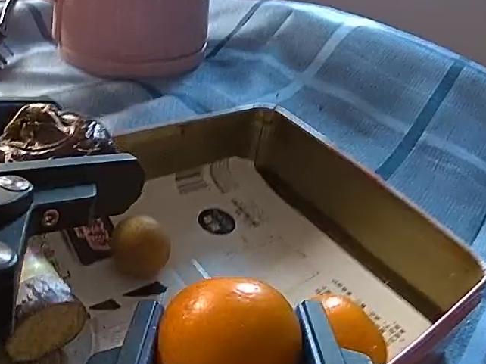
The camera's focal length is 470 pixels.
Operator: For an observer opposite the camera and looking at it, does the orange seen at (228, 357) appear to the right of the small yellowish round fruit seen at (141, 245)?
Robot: no
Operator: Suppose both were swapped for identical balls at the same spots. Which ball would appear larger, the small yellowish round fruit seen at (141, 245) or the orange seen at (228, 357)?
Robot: the orange
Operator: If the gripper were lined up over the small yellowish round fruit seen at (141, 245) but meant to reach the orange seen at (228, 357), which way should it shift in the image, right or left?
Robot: right
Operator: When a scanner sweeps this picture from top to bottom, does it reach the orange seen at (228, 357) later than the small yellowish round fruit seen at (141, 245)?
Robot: yes
